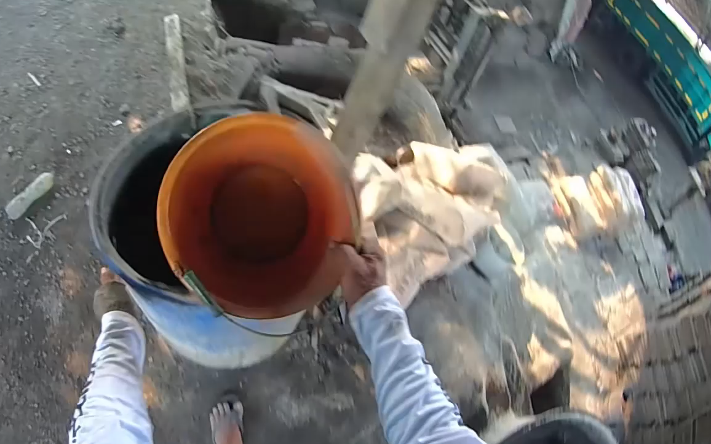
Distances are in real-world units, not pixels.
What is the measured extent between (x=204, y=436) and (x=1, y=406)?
0.864 m

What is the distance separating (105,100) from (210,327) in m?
1.662

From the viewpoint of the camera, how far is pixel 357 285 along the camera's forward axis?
1.646 ft

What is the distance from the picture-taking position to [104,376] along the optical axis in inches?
16.03

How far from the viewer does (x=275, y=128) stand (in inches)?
20.34

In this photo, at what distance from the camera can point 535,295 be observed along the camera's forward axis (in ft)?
8.562

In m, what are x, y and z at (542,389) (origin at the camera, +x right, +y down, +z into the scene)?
(1.441, 1.190, 2.344)

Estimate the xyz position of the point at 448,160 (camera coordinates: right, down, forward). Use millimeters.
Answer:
(516, -322, 1999)

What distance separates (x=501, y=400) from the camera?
174.8 centimetres

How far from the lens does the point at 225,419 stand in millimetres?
1120

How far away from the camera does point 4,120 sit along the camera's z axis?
1.384 metres

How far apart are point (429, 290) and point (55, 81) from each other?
8.183 ft

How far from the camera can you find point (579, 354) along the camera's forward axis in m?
2.556

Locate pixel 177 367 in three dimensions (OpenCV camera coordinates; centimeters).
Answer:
(-61.5, 53.5, 118.0)

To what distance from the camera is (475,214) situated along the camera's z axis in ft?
5.597

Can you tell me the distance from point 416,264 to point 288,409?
82.1 cm
